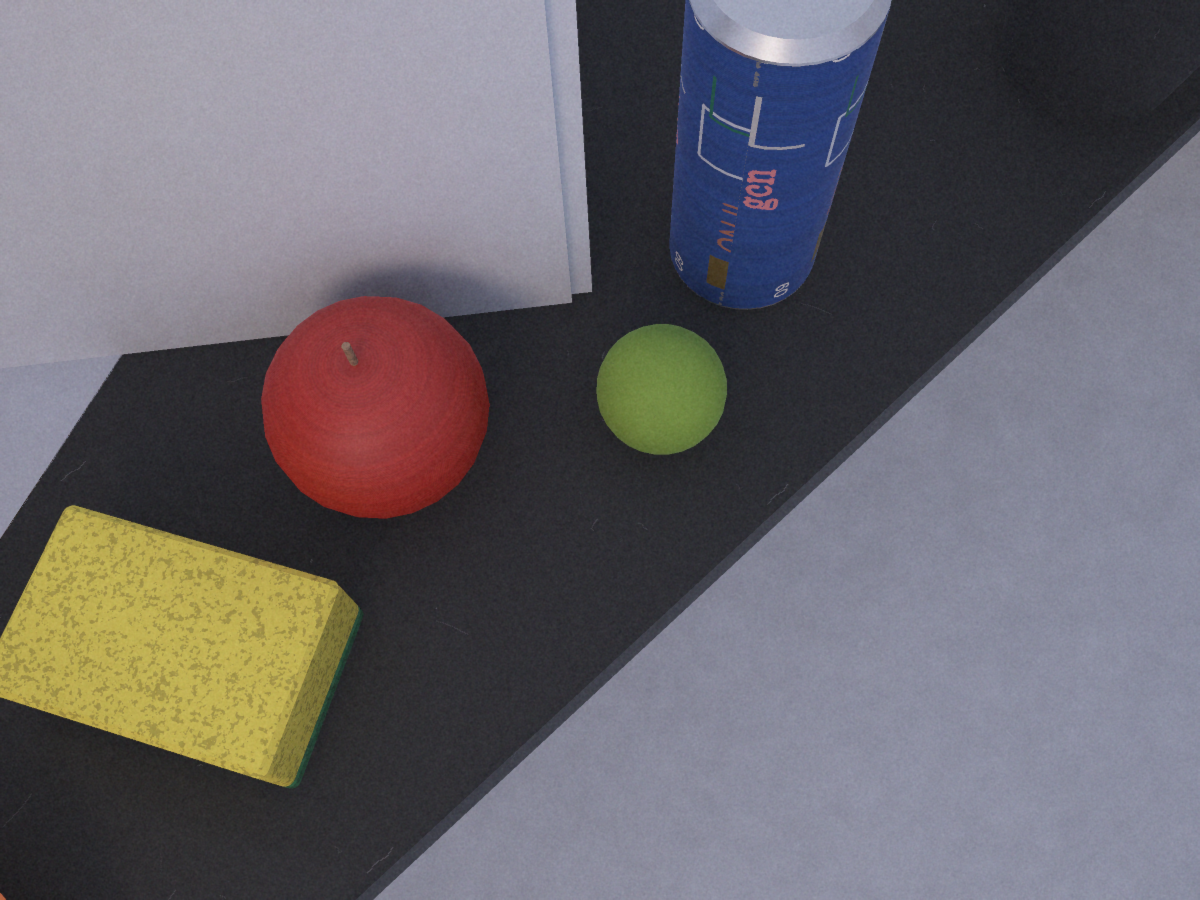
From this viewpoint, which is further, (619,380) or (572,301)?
(572,301)

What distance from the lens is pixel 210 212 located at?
1.068 feet

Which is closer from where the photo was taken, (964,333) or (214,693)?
(214,693)

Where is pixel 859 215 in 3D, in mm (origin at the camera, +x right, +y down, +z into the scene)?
(97, -87, 412)

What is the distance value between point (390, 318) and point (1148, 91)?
28.5 cm

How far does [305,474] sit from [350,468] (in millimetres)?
16

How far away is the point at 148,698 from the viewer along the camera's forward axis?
315 mm

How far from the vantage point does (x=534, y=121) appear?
305mm

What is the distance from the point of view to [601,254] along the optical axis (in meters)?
0.408

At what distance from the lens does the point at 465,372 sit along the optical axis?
33.6cm

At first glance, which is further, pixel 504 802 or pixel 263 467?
pixel 504 802

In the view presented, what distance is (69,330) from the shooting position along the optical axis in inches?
14.85

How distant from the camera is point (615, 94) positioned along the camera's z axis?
0.435 meters

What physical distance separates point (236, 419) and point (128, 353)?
4.9 centimetres

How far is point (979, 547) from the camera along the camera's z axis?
108.0 cm

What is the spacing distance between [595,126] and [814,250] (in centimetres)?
10.7

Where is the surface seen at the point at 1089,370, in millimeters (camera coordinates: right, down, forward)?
(508, -82, 1147)

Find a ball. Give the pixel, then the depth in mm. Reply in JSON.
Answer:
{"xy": [661, 389], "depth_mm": 342}
